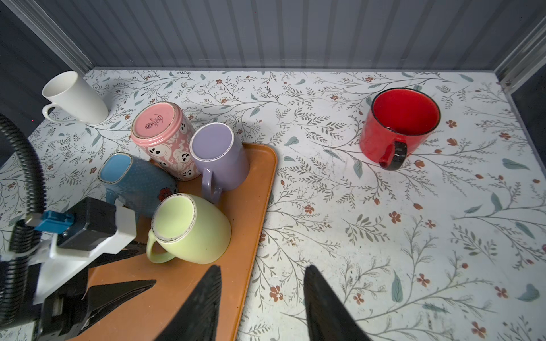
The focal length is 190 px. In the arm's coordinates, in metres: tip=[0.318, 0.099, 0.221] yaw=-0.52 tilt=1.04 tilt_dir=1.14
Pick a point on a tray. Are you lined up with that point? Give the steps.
Tray: at (254, 207)
Where the gripper would land if lowered straight down: (283, 288)
Error right in the image ≈ -0.043 m
Error up in the image ≈ 0.114 m
Image right, in the arm's axes = (cos(yaw), sin(yaw)) = (cos(-0.52), sin(-0.52)) = (0.868, -0.497)
Image up, in the arm's axes = (-sin(yaw), cos(yaw)) = (0.497, 0.868)
Move = error right · image right + error up · image up = -0.043 · (0.868, -0.497) + 0.114 · (0.497, 0.868) = (0.019, 0.120) m
Goal = tip + move = (0.318, 0.099) + (0.019, 0.120) = (0.337, 0.219) m
Distance to move = √(0.019² + 0.120²) = 0.121 m
Lined up (within 0.02 m)? 0.121 ≥ 0.02, so no
